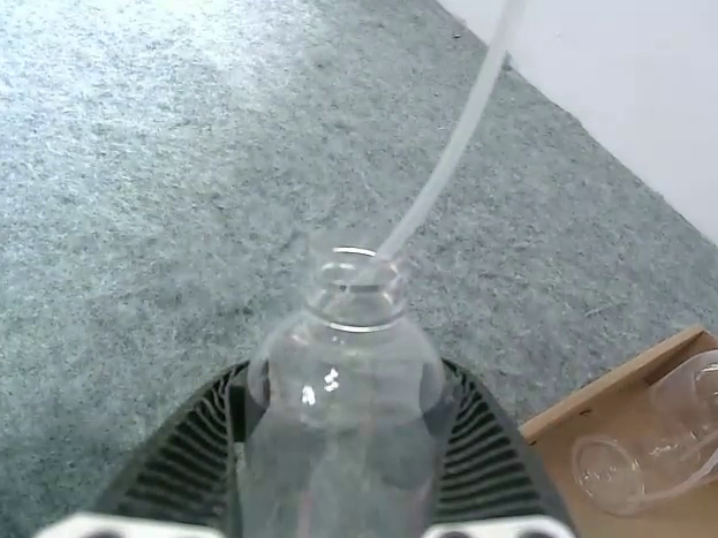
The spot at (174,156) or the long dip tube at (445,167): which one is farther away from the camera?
long dip tube at (445,167)
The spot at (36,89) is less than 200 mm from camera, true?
Nope.
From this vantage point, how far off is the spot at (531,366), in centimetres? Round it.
29
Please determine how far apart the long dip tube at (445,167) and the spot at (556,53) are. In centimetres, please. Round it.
21
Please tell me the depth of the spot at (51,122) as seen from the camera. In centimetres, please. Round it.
31
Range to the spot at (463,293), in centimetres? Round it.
31
